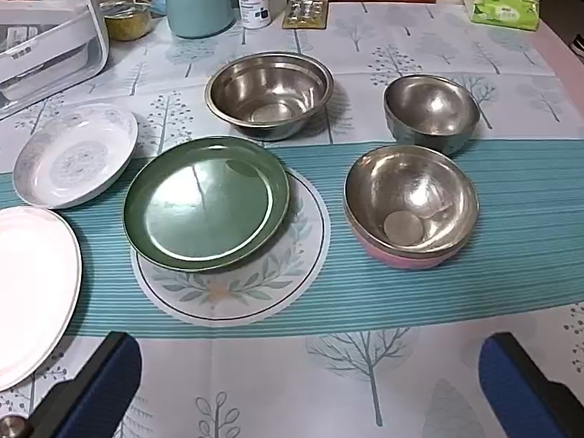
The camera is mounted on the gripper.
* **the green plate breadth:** 18 cm
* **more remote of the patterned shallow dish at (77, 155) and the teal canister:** The teal canister
